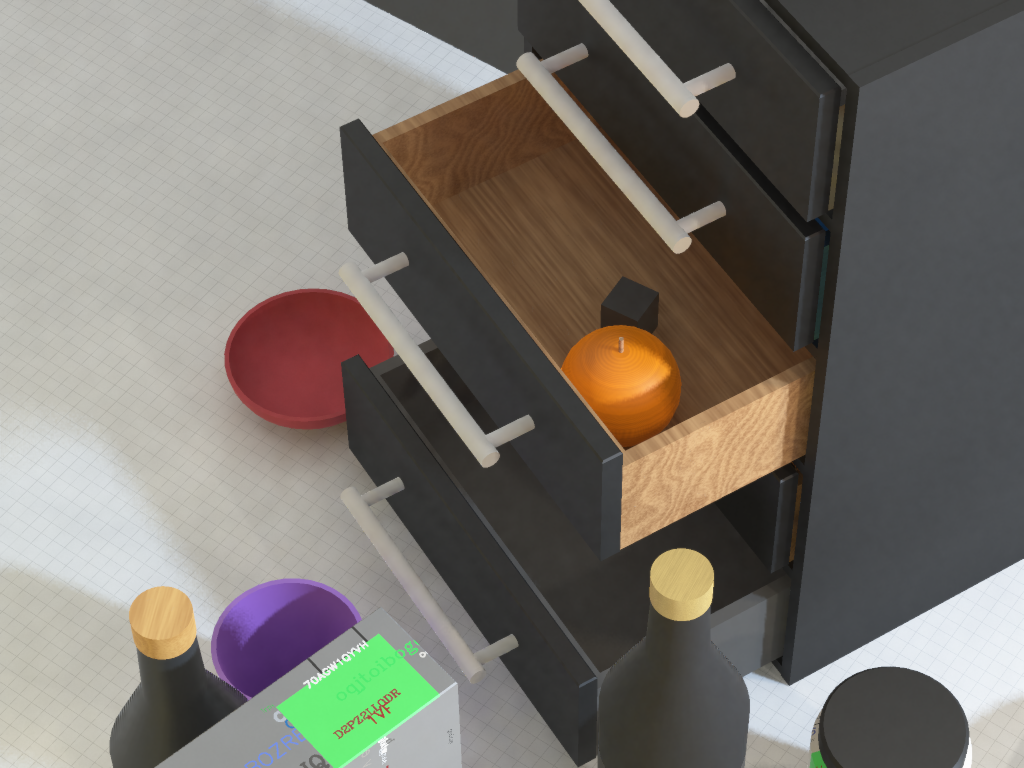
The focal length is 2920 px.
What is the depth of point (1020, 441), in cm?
162.9
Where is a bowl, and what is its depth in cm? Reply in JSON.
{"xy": [300, 355], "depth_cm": 183.8}
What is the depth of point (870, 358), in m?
1.471
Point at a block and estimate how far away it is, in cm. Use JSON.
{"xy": [631, 306], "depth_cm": 155.9}
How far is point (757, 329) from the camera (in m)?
1.585
